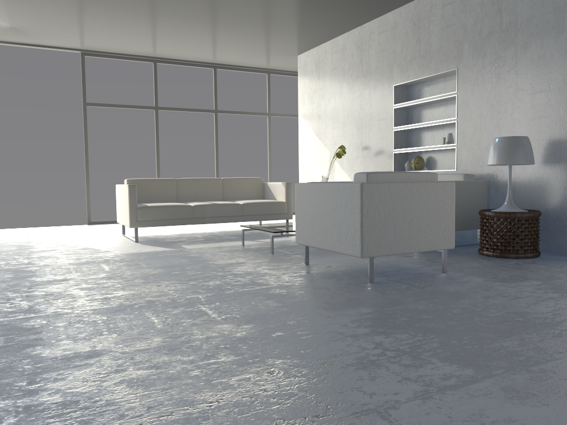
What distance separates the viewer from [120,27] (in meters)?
5.98

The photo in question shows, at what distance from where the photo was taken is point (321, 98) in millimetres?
6893

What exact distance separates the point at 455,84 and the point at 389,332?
379 cm

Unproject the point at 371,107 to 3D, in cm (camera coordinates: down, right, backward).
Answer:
(-127, 106, -592)

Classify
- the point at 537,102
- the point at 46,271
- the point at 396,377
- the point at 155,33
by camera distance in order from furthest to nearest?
the point at 155,33, the point at 537,102, the point at 46,271, the point at 396,377

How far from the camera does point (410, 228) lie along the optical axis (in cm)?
300

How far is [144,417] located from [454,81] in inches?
185

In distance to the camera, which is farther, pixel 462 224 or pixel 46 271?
pixel 462 224

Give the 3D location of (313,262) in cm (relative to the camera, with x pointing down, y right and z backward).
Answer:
(37, 22, -365)

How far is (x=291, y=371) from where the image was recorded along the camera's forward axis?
5.18 ft

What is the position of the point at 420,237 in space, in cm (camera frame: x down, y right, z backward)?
(16, 85, -304)

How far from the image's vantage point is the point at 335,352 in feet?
5.71

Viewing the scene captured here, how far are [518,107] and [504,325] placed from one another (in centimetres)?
274

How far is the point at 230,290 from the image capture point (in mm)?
2763

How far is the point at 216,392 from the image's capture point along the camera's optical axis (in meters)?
1.43

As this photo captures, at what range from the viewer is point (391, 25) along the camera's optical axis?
554 centimetres

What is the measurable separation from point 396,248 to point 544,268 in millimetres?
1142

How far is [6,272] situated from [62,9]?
3.30 meters

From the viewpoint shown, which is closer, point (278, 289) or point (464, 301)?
point (464, 301)

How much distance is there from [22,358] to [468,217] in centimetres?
368

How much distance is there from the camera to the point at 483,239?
3.90 metres

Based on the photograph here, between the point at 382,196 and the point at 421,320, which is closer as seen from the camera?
the point at 421,320

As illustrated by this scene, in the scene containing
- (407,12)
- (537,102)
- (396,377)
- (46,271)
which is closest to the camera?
(396,377)
